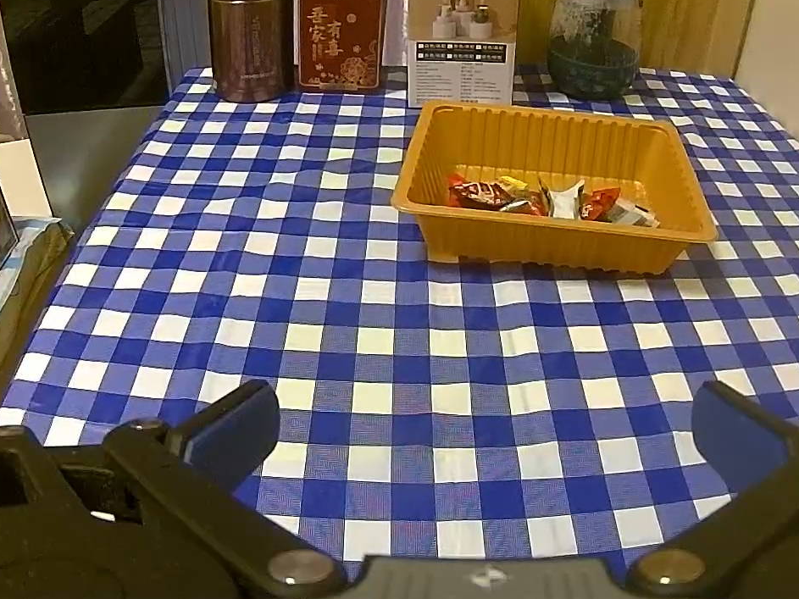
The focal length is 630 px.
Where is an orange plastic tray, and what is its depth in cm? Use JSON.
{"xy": [448, 144], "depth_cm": 67.7}
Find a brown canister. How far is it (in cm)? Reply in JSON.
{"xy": [248, 22], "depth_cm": 70.8}
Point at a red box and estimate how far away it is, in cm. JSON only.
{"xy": [342, 31], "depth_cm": 75.2}
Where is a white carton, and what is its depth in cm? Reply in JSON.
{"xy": [462, 27], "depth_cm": 73.4}
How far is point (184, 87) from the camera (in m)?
0.79
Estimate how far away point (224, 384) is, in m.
0.41
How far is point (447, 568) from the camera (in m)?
0.06
